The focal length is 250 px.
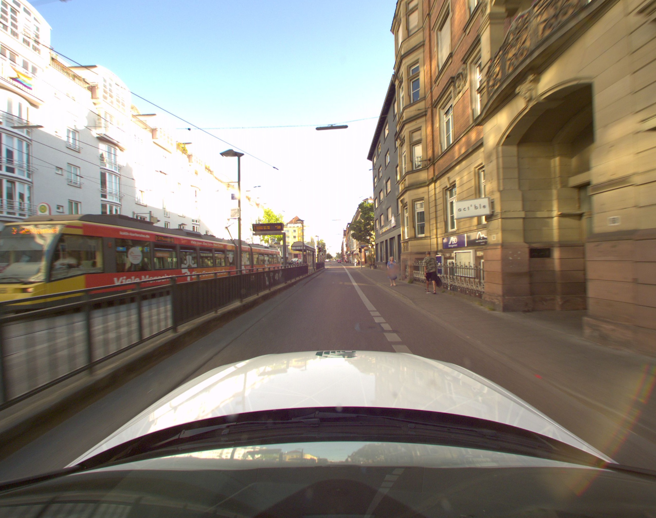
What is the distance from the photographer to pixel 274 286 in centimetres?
1040

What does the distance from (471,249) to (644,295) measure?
6.01 meters

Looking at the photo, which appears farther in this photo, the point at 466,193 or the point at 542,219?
the point at 466,193

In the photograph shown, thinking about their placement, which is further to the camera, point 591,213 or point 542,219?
point 542,219

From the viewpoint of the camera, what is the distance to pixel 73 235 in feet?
25.5

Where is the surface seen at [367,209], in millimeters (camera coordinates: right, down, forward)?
(6242, -8599, 43991)

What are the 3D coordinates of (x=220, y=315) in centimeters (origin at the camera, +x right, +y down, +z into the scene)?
(-258, 132, 563)

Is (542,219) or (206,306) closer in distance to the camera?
(206,306)

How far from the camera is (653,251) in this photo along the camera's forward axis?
138 inches

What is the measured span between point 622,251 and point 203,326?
7313mm

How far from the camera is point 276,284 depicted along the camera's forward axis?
1050 centimetres

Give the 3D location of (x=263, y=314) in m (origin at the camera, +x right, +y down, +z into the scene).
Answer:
(-2.01, 1.62, 7.11)

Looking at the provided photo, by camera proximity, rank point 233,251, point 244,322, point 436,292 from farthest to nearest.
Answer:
1. point 233,251
2. point 436,292
3. point 244,322

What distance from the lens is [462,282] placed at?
29.2ft

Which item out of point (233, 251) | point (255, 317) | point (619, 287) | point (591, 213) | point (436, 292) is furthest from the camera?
point (233, 251)

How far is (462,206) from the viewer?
7.14 m

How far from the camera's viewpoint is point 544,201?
6850 mm

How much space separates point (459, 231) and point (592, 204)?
6351mm

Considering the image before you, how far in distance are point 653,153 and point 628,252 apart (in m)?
1.42

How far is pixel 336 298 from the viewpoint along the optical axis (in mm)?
9906

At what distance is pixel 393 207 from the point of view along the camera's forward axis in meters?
22.2

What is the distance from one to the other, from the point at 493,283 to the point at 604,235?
3.15 m

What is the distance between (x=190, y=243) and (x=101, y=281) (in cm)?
534
